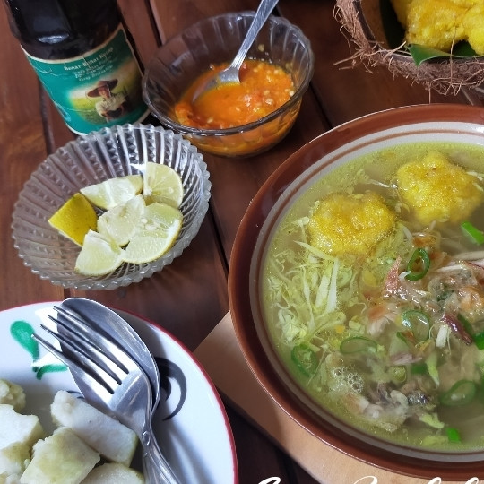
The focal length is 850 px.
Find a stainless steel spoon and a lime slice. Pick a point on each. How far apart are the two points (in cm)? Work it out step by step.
Stainless steel spoon: pixel (134, 350), depth: about 39.7 cm
Lime slice: pixel (113, 191), depth: about 46.0 cm
Offset in the image plane: about 8.1 cm
Depth offset = 46.0 - 39.7 = 6.3 cm
Straight-line distance = sqrt(offset in the image plane^2 + depth offset^2) = sqrt(8.1^2 + 6.3^2) = 10.3 cm
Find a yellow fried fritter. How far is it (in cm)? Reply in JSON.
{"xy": [438, 189], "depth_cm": 43.2}
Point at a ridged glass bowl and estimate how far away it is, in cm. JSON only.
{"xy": [98, 169], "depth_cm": 48.3}
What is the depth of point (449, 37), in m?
0.458
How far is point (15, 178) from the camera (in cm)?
49.3
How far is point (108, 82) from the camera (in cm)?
46.1
